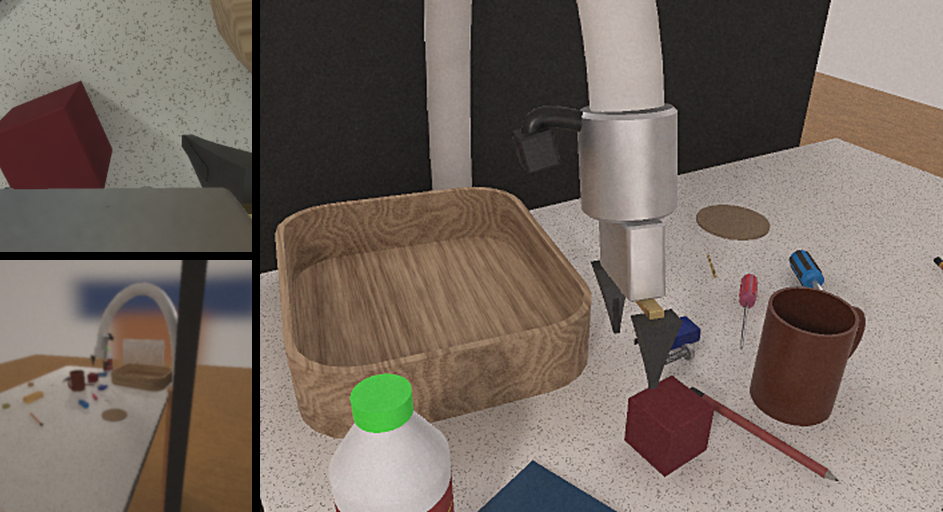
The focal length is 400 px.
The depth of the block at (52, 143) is 7.7 in.
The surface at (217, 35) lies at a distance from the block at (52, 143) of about 4.1 in.
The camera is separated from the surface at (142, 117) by 9.3 in.
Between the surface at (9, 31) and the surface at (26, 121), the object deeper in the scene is the surface at (9, 31).
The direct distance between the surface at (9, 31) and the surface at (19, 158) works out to 3.0 in.
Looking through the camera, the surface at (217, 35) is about 8.5 in away.
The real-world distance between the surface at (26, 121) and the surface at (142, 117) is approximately 2.9 in.
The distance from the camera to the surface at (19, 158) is 7.8 in.
